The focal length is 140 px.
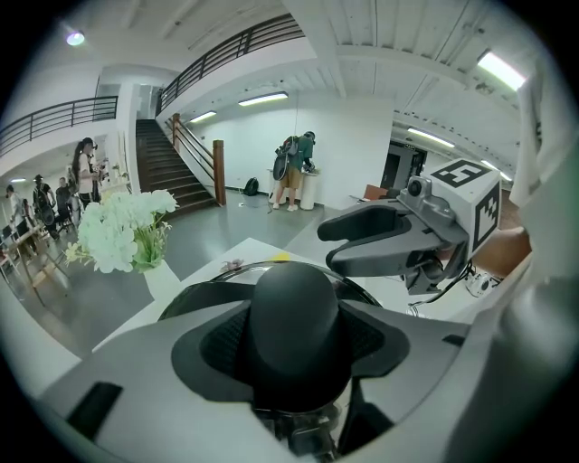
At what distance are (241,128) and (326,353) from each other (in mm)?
4440

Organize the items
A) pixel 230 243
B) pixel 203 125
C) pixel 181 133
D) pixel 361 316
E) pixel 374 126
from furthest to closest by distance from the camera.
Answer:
1. pixel 203 125
2. pixel 181 133
3. pixel 374 126
4. pixel 230 243
5. pixel 361 316

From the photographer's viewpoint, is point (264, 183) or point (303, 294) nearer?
point (303, 294)

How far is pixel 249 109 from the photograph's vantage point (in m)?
2.774

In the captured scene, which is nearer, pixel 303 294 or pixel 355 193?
pixel 303 294

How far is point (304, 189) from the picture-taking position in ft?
8.731

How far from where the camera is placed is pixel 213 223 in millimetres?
1925

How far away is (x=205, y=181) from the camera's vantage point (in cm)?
309.5

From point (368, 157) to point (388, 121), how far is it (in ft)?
2.807

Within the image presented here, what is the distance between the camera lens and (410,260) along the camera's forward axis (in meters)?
0.092

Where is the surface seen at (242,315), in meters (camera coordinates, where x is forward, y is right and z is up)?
(0.087, -0.035, -0.059)

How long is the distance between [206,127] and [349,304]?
5.721 metres

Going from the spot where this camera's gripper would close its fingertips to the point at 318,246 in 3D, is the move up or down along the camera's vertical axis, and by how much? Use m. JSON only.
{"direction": "down", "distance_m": 0.148}

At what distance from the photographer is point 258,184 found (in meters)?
3.542

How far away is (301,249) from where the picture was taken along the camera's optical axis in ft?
6.665

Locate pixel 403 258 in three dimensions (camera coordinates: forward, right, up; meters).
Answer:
(0.092, 0.090, -0.020)

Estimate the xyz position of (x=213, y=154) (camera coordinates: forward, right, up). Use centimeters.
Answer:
(217.2, -147.9, 151.1)

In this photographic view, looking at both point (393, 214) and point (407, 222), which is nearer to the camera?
point (407, 222)

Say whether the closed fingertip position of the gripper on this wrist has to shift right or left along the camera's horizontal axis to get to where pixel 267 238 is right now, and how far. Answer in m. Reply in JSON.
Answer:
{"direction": "left", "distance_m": 0.328}

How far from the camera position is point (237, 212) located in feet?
7.747

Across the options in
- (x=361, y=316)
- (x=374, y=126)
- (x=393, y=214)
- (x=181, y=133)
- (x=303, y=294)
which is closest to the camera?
(x=361, y=316)

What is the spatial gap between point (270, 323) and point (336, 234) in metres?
0.118

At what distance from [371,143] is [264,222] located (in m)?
2.555

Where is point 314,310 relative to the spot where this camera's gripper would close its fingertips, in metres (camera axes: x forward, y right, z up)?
(-0.020, 0.008, -0.002)

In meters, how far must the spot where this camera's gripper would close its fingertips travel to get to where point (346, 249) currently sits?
0.055

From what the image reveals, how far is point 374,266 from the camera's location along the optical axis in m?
0.100

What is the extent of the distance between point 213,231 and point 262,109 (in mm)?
3186
